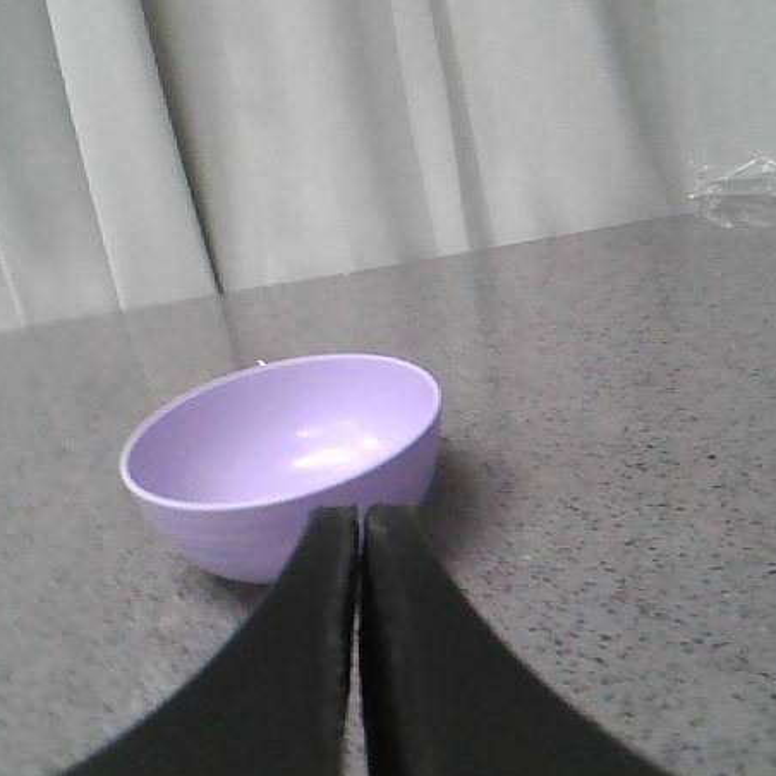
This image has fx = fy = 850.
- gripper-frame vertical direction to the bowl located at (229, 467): Down.
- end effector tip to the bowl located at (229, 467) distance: 27.5cm.
